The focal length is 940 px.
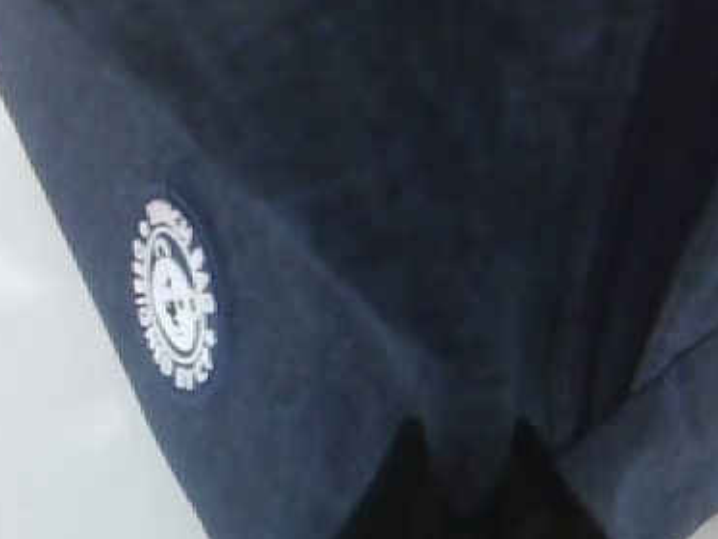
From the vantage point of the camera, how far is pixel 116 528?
23.2cm

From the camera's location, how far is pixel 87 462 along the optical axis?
0.796 feet

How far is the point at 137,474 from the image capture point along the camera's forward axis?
23.9cm

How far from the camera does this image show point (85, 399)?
0.253 meters

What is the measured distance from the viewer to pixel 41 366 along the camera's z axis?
260mm

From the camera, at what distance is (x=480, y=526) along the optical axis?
0.324 ft

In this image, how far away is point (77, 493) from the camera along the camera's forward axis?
0.783 ft

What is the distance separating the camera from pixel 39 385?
257 mm

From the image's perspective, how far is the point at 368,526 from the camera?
9.4cm
